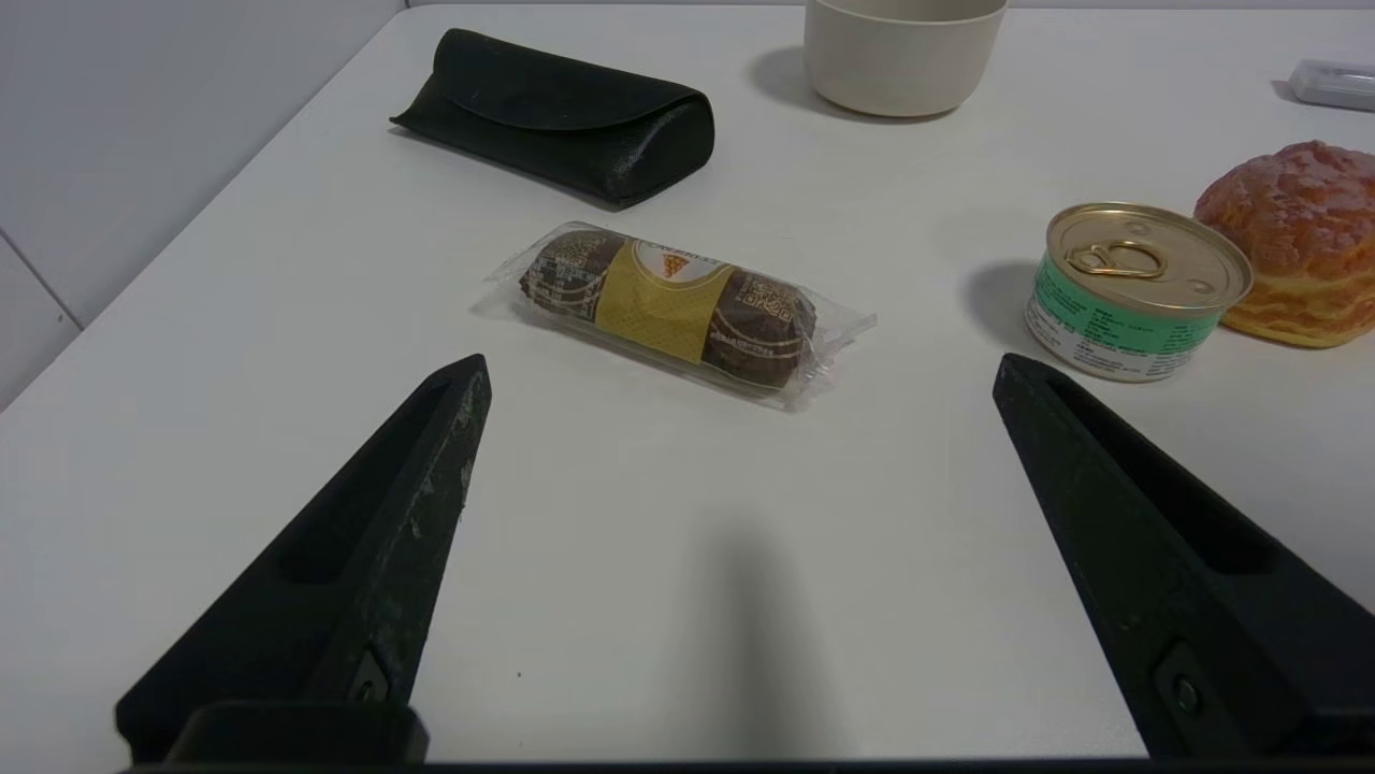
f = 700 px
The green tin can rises 38 mm from the table.
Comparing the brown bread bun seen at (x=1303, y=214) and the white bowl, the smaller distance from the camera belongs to the brown bread bun.
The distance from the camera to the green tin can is 230 mm.
